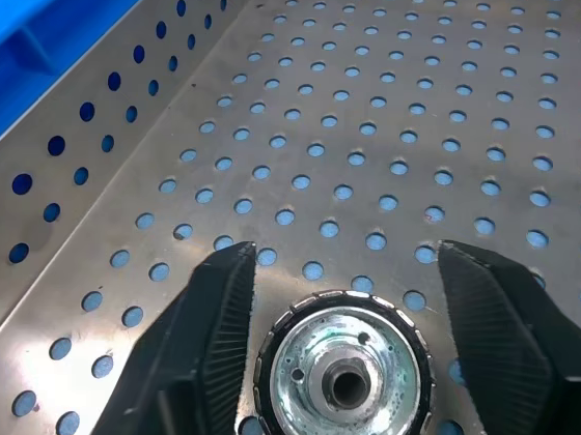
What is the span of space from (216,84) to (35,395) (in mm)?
153

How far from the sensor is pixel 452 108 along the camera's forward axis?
0.184 meters

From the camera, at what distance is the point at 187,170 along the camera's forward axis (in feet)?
0.590

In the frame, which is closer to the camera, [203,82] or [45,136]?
[45,136]

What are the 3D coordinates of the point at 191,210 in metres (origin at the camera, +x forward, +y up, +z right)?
(0.168, 0.003, -0.040)

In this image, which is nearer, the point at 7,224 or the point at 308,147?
the point at 7,224

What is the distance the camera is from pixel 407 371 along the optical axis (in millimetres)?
108

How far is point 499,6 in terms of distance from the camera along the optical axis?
0.734 feet

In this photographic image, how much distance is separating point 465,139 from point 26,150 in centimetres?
16.9

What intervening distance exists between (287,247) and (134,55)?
4.18 inches

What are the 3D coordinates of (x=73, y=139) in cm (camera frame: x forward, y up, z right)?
(15.7, 3.0, -8.3)

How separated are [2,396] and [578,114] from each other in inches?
9.74

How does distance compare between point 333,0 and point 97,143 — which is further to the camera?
point 333,0

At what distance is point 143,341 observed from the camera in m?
0.069

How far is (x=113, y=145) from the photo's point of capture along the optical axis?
17.7 cm

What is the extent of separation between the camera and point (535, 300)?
0.231 ft

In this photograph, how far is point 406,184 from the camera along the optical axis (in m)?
0.164

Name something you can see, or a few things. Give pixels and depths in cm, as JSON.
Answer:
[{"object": "metal roller", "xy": [346, 373], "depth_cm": 10.6}]
